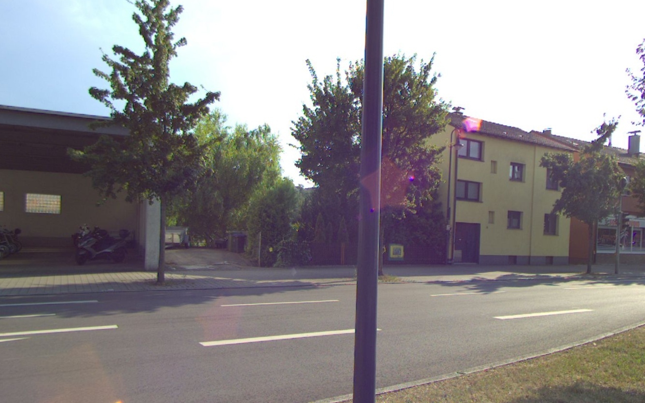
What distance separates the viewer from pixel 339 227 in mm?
22738

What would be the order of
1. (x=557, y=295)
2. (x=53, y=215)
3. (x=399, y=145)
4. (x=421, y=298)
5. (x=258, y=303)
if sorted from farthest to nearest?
(x=53, y=215)
(x=399, y=145)
(x=557, y=295)
(x=421, y=298)
(x=258, y=303)

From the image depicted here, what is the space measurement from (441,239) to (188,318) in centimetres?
1965

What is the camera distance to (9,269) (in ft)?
50.4

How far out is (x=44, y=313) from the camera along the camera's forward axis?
8.34m

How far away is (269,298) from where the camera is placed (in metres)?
11.0

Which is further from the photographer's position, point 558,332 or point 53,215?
point 53,215

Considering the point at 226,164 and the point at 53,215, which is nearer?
the point at 226,164

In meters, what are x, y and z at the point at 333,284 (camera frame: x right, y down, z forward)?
(0.35, 2.45, 14.41)

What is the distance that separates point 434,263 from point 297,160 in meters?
10.3

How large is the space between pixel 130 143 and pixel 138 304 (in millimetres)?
5750

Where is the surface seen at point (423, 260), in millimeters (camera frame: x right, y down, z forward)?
(5272, 2959, 24619)

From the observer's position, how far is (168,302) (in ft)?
32.8

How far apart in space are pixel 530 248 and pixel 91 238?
2409 centimetres

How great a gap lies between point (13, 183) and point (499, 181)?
102ft

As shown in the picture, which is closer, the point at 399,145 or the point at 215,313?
the point at 215,313

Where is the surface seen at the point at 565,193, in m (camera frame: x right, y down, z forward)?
(12.37, -0.37, 24.15)

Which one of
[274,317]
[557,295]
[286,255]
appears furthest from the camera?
[286,255]

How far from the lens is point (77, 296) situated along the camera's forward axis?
10.8m

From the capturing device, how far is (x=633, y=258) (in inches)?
1374

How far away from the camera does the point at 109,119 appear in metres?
14.1

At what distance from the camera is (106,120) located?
14.0 metres

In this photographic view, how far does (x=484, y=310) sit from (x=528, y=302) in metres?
1.94
